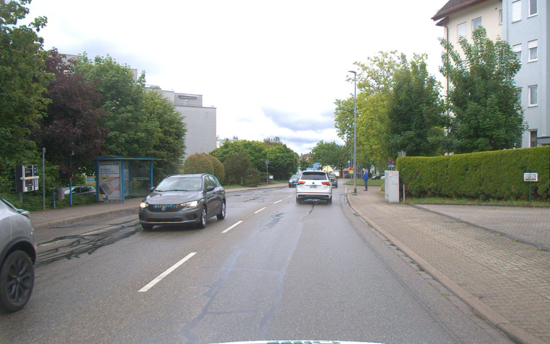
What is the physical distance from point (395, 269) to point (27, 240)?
531 cm

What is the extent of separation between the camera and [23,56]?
1412 centimetres

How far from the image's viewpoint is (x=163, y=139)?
3283 centimetres

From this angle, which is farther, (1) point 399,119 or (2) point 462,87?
(1) point 399,119

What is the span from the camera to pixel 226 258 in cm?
822

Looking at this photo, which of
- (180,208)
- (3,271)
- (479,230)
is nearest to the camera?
(3,271)

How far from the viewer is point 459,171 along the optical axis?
20.0 metres

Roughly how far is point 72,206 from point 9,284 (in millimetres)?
18553

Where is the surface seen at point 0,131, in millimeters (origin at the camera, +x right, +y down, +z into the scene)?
(-7375, -952, 12234)

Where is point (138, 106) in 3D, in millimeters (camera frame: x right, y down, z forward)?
(-8372, -3548, 27542)

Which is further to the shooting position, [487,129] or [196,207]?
[487,129]

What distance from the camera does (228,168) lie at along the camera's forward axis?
50.4 metres

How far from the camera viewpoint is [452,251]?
8.96 metres

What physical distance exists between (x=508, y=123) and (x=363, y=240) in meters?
19.4

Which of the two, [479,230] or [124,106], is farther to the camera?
[124,106]

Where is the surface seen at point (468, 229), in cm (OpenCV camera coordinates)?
(466, 142, 1141)

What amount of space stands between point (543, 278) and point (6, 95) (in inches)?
508

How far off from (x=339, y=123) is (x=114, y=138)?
50.1m

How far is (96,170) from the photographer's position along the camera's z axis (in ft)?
82.0

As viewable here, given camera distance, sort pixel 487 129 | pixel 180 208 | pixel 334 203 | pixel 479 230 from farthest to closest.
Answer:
pixel 487 129
pixel 334 203
pixel 180 208
pixel 479 230

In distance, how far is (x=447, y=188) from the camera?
20.7m

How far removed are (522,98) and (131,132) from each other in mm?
25426

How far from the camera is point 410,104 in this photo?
30802 mm
